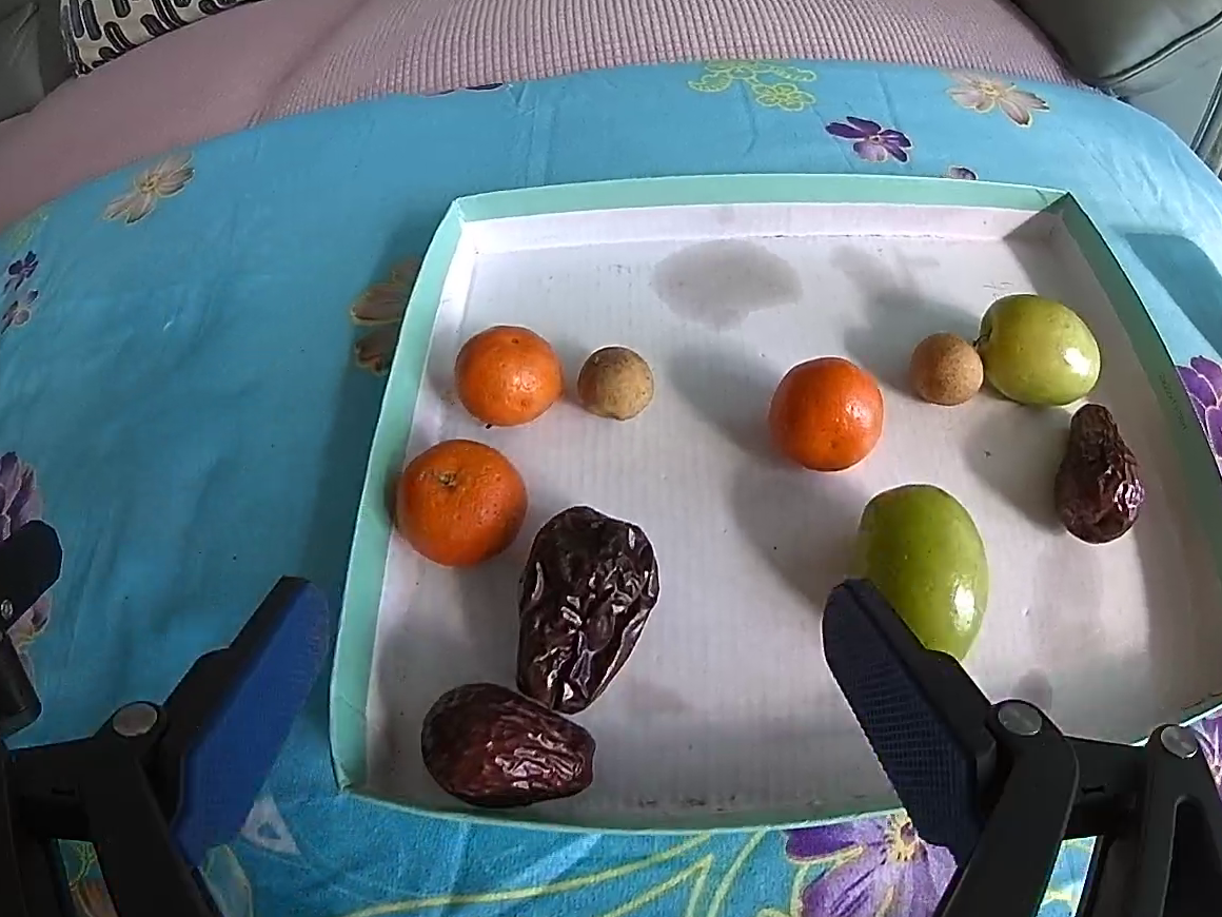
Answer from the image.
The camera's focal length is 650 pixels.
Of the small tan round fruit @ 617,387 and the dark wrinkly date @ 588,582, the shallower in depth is the dark wrinkly date.
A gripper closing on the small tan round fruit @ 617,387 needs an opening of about 25 mm.
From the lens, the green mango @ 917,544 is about 147 mm away.
